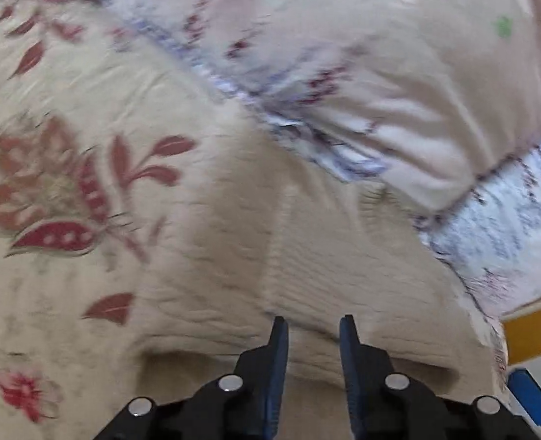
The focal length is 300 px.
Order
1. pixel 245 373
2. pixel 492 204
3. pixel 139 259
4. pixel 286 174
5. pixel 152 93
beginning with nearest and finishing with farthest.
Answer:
pixel 245 373, pixel 139 259, pixel 152 93, pixel 286 174, pixel 492 204

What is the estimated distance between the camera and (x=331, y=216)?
0.776 ft

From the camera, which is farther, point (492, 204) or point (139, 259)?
point (492, 204)

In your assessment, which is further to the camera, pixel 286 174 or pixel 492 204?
pixel 492 204

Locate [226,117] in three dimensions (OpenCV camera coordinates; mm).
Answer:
(-34, -75, 211)

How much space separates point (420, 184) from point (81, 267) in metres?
0.280

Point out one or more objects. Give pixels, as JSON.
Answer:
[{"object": "floral bedspread", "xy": [38, 207]}, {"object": "beige cable-knit sweater", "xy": [318, 271]}]

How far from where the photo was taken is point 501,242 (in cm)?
34.8

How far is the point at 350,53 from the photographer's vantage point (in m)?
0.179

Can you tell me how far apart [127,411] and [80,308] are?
5.6 centimetres

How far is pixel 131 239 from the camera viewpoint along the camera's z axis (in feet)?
0.431

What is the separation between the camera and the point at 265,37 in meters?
0.178

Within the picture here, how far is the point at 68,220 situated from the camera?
0.370ft

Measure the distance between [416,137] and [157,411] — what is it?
10.31 inches

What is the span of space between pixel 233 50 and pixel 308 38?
5.2cm

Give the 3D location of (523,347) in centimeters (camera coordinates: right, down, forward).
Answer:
(146.3, 72.2, 117.8)

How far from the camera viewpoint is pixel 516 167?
0.301 meters

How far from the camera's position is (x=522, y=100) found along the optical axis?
204 mm
